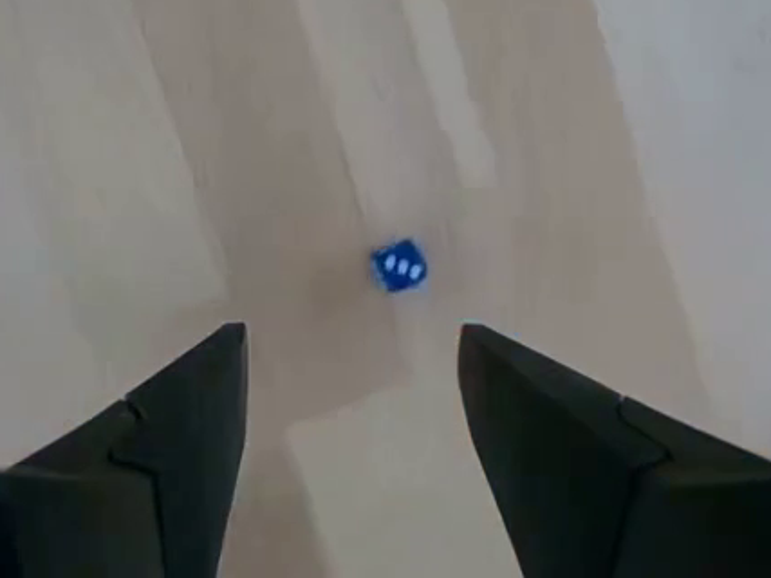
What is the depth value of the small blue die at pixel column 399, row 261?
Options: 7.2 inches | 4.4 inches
7.2 inches
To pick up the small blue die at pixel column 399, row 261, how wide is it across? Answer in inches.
0.6 inches.
